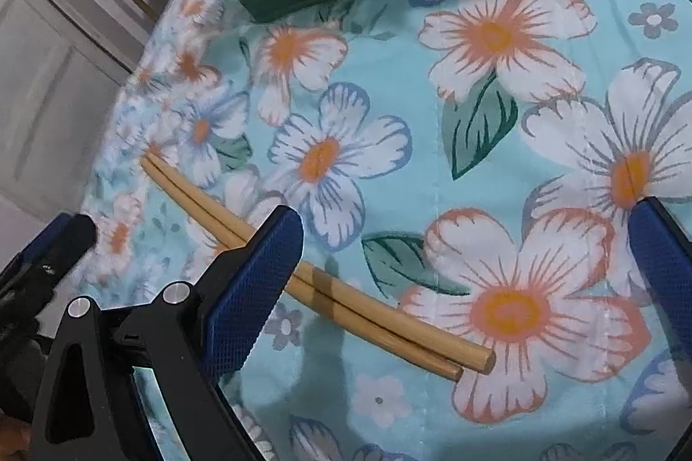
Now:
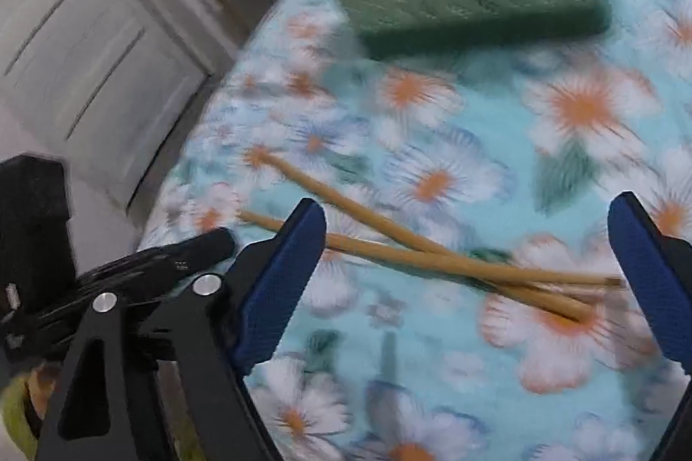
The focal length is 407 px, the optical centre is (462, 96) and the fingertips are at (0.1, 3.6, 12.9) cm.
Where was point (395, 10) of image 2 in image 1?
out of view
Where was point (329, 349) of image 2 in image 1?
[236, 378]
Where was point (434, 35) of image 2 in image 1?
out of view
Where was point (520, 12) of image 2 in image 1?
out of view
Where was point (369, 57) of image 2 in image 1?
[253, 21]
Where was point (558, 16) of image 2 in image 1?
out of view
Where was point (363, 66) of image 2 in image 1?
[245, 31]
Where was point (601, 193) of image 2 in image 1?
[532, 143]
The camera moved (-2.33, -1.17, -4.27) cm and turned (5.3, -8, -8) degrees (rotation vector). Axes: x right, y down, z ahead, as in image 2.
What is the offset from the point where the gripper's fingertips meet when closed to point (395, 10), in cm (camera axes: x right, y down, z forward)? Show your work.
Same point in image 1: out of view, so can't triangulate
Depth by eye ≈ 26.3 cm
Right of the camera ≈ -4.4 cm
Down from the camera ≈ -5.7 cm
From the fingertips = (right, down, depth) - fingertips = (-4.4, -5.7, 26.3) - (0.1, 3.6, 12.9) = (-4.5, -9.3, 13.4) cm
Between the fingers? no
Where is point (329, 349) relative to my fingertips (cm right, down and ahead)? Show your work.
Same point in image 1: (236, 378)
Lens distortion: too large to triangulate
Depth by eye ≈ 15.3 cm
Right of the camera ≈ -6.1 cm
Down from the camera ≈ 11.7 cm
From the fingertips = (right, down, depth) - fingertips = (-6.1, 11.7, 15.3) - (0.1, 3.6, 12.9) = (-6.2, 8.1, 2.4) cm
Between the fingers? no
